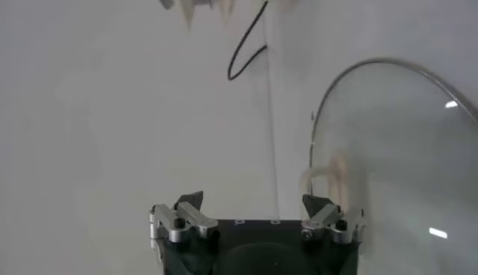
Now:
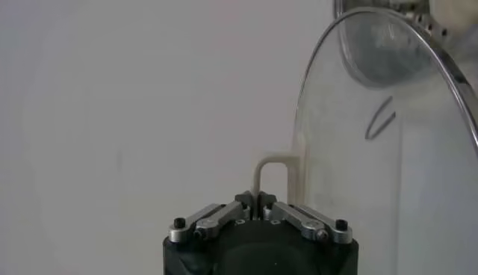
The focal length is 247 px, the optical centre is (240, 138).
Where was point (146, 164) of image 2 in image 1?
[40, 123]
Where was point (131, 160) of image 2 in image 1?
[26, 120]
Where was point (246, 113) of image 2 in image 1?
[125, 69]
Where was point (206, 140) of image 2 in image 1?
[93, 96]
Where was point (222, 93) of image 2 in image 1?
[103, 54]
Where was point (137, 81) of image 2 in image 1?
[25, 49]
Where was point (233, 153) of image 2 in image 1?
[118, 104]
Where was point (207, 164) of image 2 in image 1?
[96, 116]
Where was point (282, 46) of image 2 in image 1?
[150, 14]
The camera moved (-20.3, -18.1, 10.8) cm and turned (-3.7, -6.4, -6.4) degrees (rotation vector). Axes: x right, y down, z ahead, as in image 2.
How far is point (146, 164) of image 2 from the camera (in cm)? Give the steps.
Match in image 1: (40, 123)
Lens distortion: small
With the camera's turn undone = (40, 123) rotated by (3.7, 6.4, 6.4) degrees = (84, 89)
Shift in y = 89 - 164 = -75 px
Pixels from centre = 89 - 138 = -49 px
Depth = (focal length * move down - pixels from centre * move ahead) / shift = (247 * (-18.1) - (-49) * 10.8) / (-75) = (-4470.7 - (-529.2)) / (-75) = -3941.5 / (-75) = 52.6 cm
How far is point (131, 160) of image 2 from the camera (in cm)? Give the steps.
Match in image 1: (26, 120)
Lens distortion: small
With the camera's turn undone = (26, 120) rotated by (3.7, 6.4, 6.4) degrees = (72, 85)
Shift in y = 85 - 160 = -75 px
Pixels from centre = 85 - 138 = -53 px
Depth = (focal length * move down - pixels from centre * move ahead) / shift = (247 * (-18.1) - (-53) * 10.8) / (-75) = (-4470.7 - (-572.4)) / (-75) = -3898.3 / (-75) = 52.0 cm
